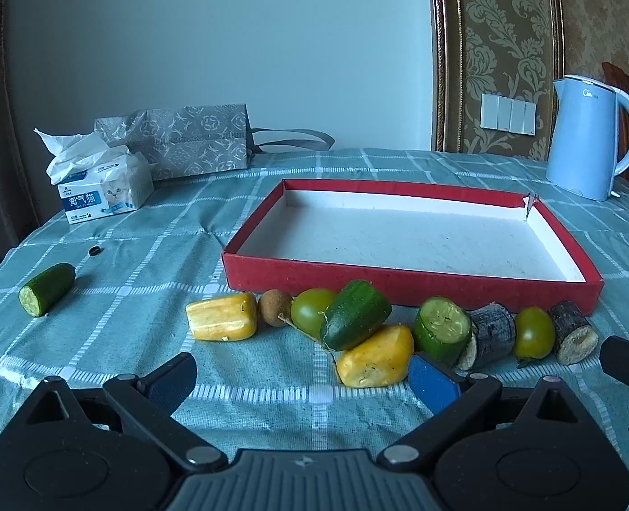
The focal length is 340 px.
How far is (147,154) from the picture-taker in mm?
516

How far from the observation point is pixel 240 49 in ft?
2.305

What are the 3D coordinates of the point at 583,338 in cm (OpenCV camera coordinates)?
(17.8, 5.1, 16.5)

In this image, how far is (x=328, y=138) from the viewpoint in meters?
0.666

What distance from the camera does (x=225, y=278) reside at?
283 millimetres

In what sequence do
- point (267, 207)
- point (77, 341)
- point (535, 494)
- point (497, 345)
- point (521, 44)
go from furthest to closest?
1. point (521, 44)
2. point (267, 207)
3. point (77, 341)
4. point (497, 345)
5. point (535, 494)

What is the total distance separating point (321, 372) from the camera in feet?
0.627

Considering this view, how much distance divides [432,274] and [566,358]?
11.4 cm

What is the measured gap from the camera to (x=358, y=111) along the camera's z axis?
2.568 ft

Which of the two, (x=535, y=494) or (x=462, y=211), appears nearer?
(x=535, y=494)

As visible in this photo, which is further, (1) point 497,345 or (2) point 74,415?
(1) point 497,345

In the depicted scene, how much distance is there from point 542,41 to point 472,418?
3.247ft

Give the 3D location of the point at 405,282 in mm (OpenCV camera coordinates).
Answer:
(62, 18, 225)

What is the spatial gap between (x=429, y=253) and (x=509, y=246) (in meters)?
0.100

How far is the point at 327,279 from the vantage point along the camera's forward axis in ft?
0.781

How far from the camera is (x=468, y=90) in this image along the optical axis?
0.685 m

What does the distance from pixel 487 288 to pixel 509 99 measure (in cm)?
73.1

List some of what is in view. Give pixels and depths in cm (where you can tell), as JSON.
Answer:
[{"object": "tissue pack", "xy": [102, 192], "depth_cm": 41.4}, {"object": "dark sugarcane segment", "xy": [492, 333], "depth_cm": 17.4}, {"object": "grey patterned paper bag", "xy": [190, 140], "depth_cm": 53.3}, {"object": "yellow fruit chunk", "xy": [375, 356], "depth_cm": 17.3}, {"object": "light blue electric kettle", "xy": [589, 137]}, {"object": "green tomato", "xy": [310, 311], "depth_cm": 20.4}]
